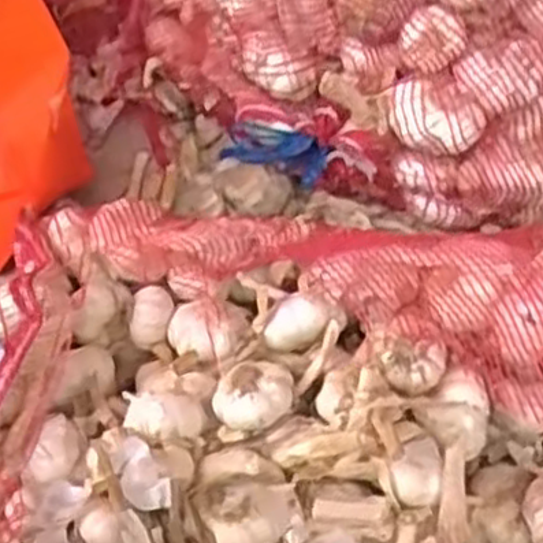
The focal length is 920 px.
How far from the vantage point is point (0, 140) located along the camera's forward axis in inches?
26.34

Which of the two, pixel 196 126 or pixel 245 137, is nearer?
pixel 245 137

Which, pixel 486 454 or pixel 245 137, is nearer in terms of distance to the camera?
pixel 486 454

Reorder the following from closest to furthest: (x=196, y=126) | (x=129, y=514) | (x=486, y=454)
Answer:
(x=129, y=514)
(x=486, y=454)
(x=196, y=126)

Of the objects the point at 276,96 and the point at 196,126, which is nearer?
the point at 276,96

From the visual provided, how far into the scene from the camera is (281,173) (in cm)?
75.1

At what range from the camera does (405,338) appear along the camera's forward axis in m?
0.556

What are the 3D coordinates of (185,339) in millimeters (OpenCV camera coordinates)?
(-56, 44, 593)

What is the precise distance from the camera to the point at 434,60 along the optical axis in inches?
23.98

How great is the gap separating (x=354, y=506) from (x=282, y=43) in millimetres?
314

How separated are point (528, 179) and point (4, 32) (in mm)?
369

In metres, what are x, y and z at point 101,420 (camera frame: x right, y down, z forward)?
(-0.109, 0.096, 0.579)

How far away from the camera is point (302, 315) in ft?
1.928

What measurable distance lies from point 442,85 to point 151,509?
328 mm

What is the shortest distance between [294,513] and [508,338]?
15.9 centimetres

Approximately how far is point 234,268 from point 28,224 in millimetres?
173

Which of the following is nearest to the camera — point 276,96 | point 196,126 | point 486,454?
point 486,454

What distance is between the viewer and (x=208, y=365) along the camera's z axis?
0.589m

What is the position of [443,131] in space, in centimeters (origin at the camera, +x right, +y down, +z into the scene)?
(11.0, -9.1, 61.5)

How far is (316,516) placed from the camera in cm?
51.6

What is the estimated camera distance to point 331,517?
0.514 m

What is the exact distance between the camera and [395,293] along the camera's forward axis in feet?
1.947

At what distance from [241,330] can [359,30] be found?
21.0cm
